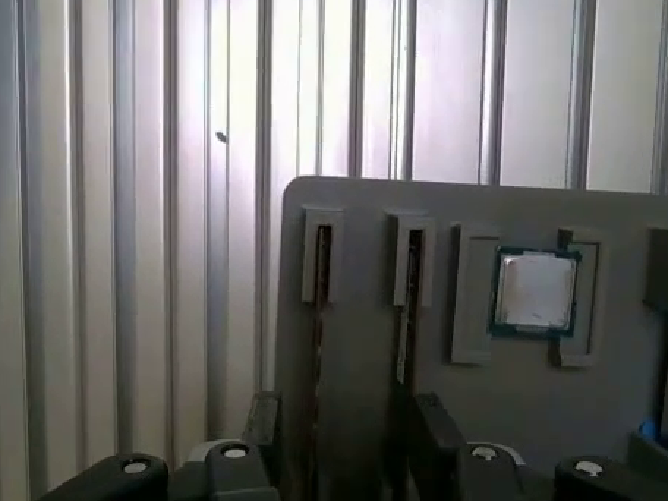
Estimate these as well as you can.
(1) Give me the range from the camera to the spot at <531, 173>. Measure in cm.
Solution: The camera is 25.8 cm from the spot at <531, 173>.
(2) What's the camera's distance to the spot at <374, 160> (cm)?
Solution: About 25.2 cm.
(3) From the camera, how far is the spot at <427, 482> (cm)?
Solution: Depth: 12.9 cm.
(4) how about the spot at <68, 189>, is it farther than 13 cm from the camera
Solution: Yes
